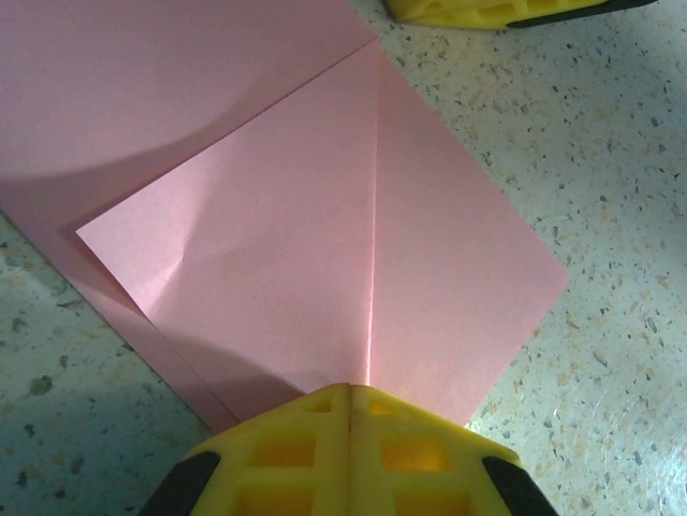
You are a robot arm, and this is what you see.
In this image, which is closer: the spot at pixel (667, 100) or the spot at pixel (585, 481)?
Options: the spot at pixel (585, 481) | the spot at pixel (667, 100)
=> the spot at pixel (585, 481)
is the paper at (322, 215) further away than 2 in from cam
Options: Yes | No
=> Yes
How far is the spot at pixel (238, 165) from me, looking through this camera?
Options: 8.1 in | 1.8 in | 3.8 in | 17.4 in
=> 3.8 in
